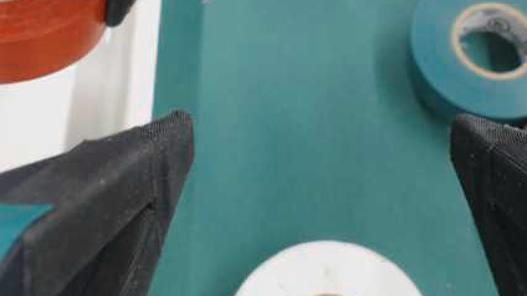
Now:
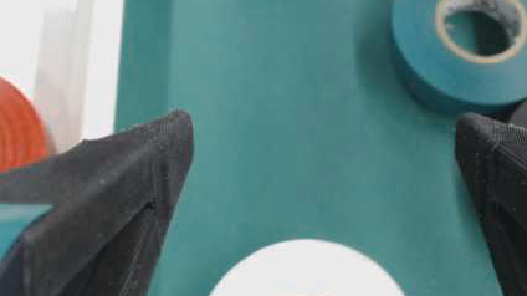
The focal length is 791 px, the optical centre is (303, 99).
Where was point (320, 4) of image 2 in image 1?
[341, 23]
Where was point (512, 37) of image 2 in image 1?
[524, 56]
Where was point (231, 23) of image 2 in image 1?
[258, 39]
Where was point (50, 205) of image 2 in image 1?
on the gripper
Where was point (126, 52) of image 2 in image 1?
[159, 65]
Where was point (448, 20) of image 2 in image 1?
[463, 39]
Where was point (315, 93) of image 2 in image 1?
[336, 106]
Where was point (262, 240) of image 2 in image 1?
[286, 243]
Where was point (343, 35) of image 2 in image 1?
[364, 52]
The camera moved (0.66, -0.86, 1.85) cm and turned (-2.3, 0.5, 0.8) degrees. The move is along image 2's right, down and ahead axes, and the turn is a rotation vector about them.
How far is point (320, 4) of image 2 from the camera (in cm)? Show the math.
In image 1: (341, 23)
Lens distortion: small
Without the rotation = (341, 23) rotated by (2.3, -0.5, -0.8) degrees = (333, -10)
Disparity in y = -10 - 4 = -14 px
Pixels from centre = -10 - 99 = -109 px
Depth = (focal length × move down - pixels from centre × move ahead) / disparity = (791 × (-0.86) - (-109) × 1.85) / (-14) = (-680.26 - (-201.65)) / (-14) = -478.61 / (-14) = 34.2 cm
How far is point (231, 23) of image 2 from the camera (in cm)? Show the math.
In image 1: (258, 39)
Lens distortion: small
Without the rotation = (258, 39) rotated by (2.3, -0.5, -0.8) degrees = (250, 8)
Disparity in x = 250 - 231 = 19 px
Pixels from centre = 250 - 303 = -53 px
Depth = (focal length × move right - pixels from centre × move ahead) / disparity = (791 × 0.66 - (-53) × 1.85) / 19 = (522.06 - (-98.05)) / 19 = 620.11 / 19 = 32.6 cm
